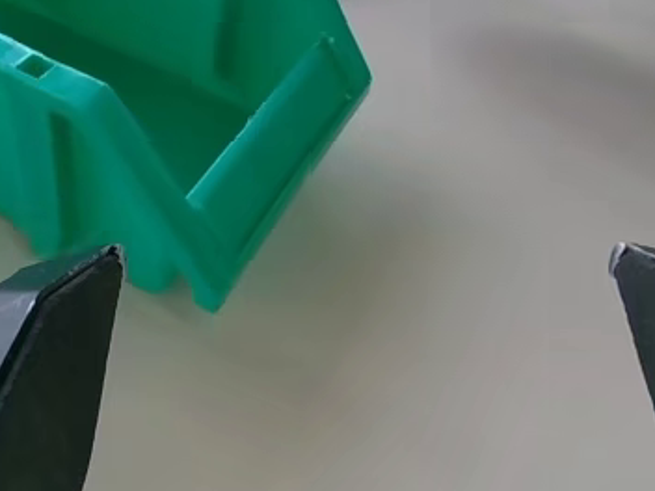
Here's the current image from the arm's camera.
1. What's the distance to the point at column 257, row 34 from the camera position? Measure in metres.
Around 0.265 m.
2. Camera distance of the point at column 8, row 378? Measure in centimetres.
Around 6.7 cm.
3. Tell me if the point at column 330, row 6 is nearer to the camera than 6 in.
No.
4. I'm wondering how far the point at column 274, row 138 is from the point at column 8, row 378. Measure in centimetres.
Around 17.0 cm.
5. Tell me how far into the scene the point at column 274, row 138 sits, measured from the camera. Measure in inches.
Around 9.1 in.
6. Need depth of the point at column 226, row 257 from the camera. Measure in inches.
Around 8.3 in.
